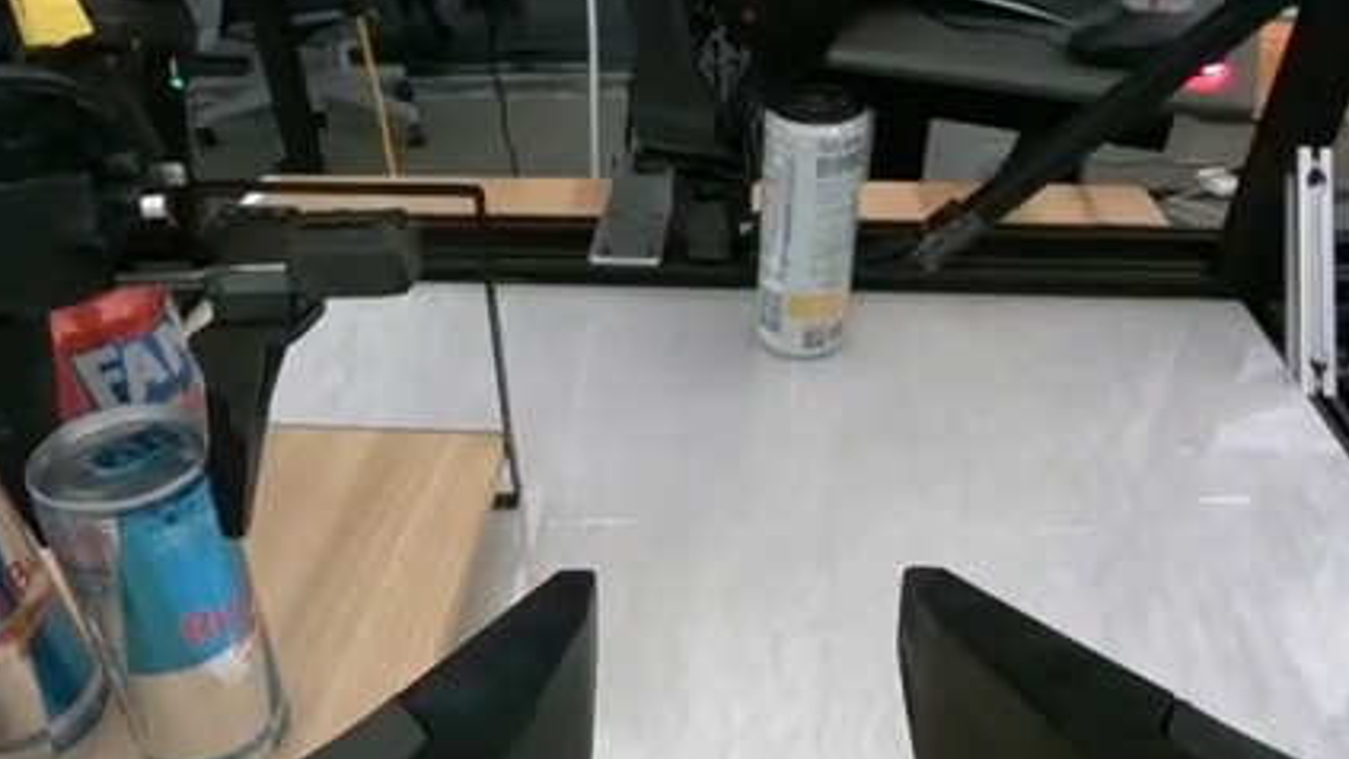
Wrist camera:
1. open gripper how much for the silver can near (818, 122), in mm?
54 millimeters
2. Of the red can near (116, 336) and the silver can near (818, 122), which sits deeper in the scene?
the silver can
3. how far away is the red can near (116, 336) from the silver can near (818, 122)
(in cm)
35.9 centimeters
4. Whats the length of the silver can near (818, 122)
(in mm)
155 millimeters
